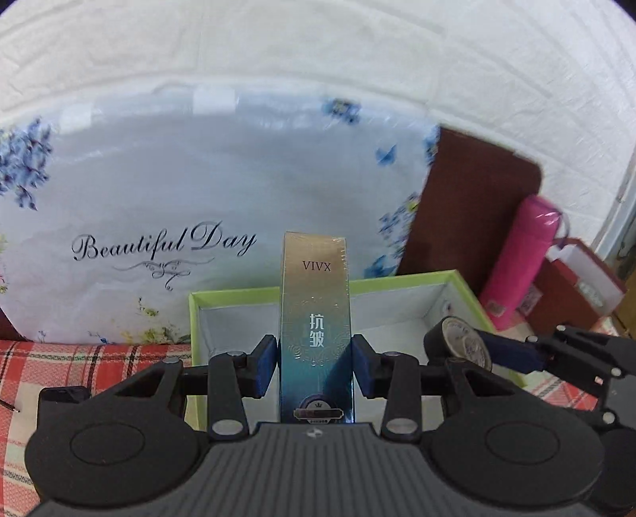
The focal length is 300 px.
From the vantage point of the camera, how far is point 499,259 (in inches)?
13.41

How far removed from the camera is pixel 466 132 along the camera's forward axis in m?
0.24

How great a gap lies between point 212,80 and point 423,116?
0.579 feet

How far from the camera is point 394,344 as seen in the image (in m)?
0.33

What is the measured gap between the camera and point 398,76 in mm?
203

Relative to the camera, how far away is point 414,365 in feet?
0.30

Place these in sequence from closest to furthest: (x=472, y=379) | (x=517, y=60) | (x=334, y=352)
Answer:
(x=472, y=379)
(x=334, y=352)
(x=517, y=60)

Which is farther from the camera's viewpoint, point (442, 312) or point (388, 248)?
point (442, 312)

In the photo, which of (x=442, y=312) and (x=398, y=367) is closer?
(x=398, y=367)

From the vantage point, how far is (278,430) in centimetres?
6.0

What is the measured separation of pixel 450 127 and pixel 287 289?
0.713ft

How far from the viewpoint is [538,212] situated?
273 mm

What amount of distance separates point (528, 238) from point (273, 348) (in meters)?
0.33

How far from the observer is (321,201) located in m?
0.24

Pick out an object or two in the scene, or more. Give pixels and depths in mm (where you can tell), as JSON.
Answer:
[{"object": "tall gold-and-teal VIVX box", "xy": [315, 314], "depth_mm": 144}, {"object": "open lime-green box", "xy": [461, 286], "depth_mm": 295}, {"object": "brown box", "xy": [579, 287]}, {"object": "plaid tablecloth", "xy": [79, 366], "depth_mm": 241}, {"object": "tape", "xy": [461, 344], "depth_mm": 148}]

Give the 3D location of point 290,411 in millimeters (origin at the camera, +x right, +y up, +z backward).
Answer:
(-10, -63, -120)

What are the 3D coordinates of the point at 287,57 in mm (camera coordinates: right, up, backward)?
(-19, 155, -176)

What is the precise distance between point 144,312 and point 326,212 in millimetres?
207
